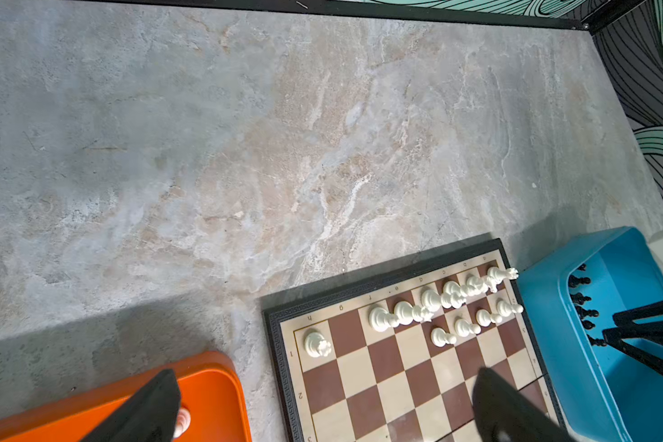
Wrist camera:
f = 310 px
**If a cursor that belongs on the white pawn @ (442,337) sat on the bare brown square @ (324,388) instead, which way would it be off, left or right?**
left

**If the bare brown square should be pushed toward the white pawn, do the fingers go on its right or left side in the camera image?**
left

